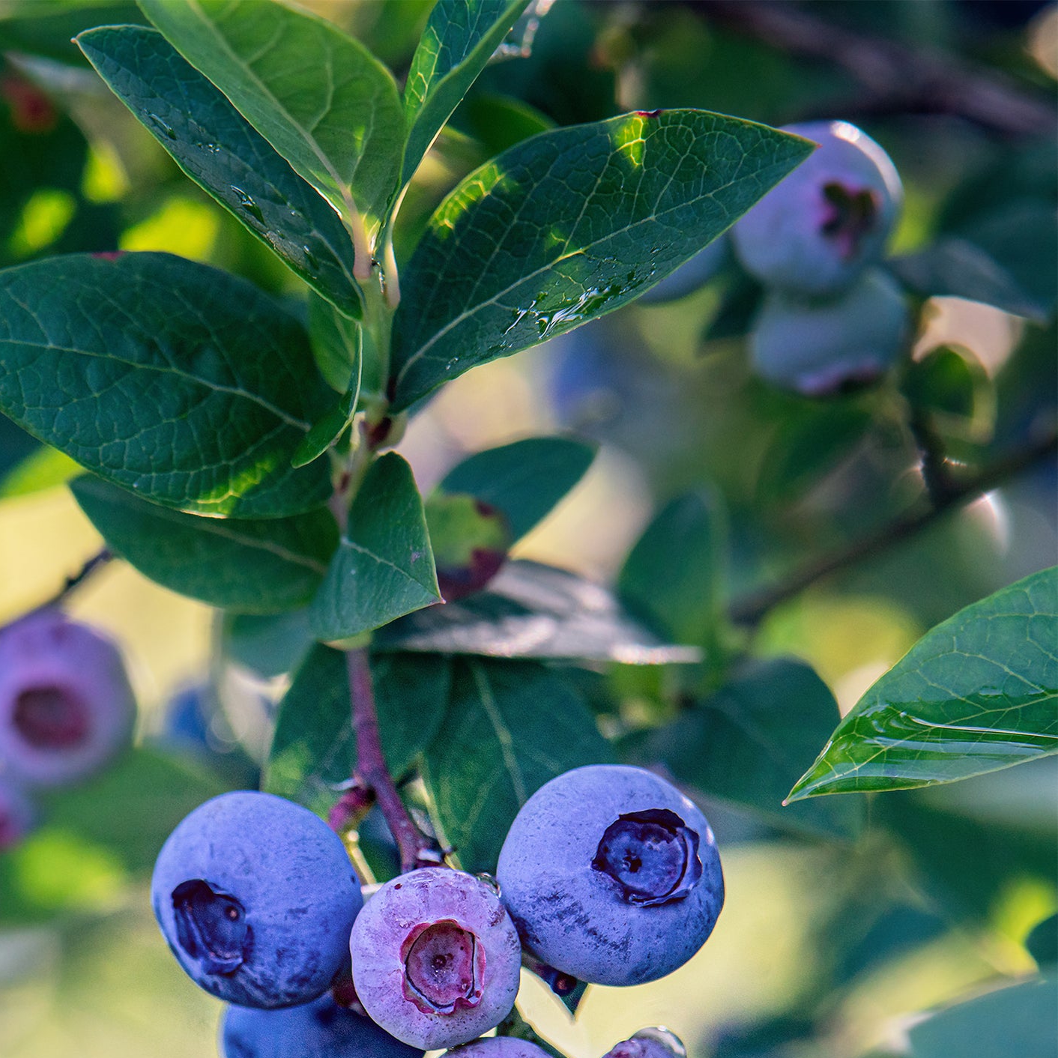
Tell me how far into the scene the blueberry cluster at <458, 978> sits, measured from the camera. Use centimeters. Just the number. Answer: 13.0
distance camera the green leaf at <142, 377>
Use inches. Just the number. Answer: 5.7
